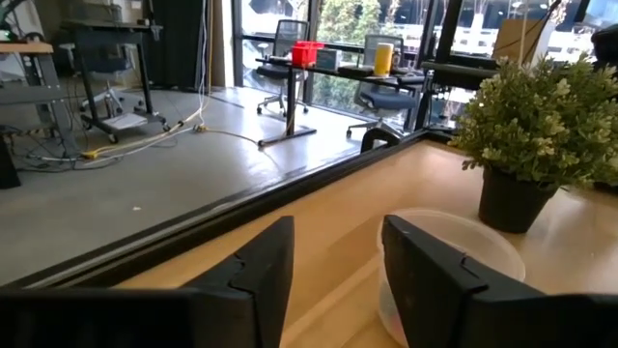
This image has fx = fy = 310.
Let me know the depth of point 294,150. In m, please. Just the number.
2.900
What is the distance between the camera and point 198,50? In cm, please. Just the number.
405.1
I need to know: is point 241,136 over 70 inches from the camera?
Yes
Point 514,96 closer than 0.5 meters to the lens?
Yes
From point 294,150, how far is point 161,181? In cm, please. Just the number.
117.2
